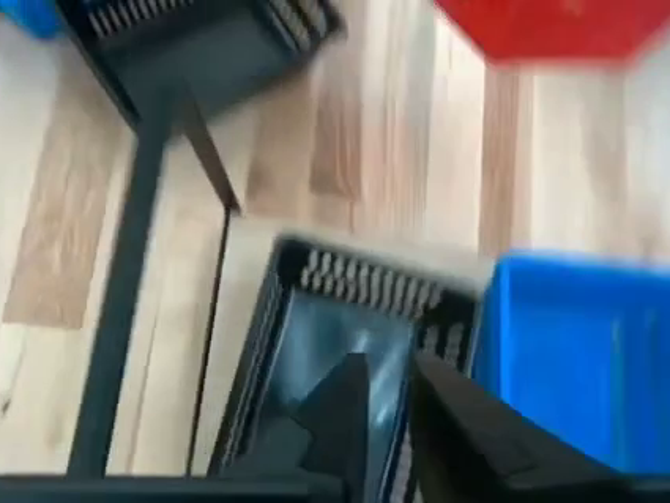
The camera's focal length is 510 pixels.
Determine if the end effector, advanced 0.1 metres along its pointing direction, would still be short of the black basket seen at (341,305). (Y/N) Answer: Y
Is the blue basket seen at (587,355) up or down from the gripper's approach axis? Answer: down
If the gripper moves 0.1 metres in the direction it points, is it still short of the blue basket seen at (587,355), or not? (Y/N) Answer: Y
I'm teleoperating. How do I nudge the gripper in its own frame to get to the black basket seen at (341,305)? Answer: left by 0.008 metres, down by 0.062 metres, forward by 0.184 metres
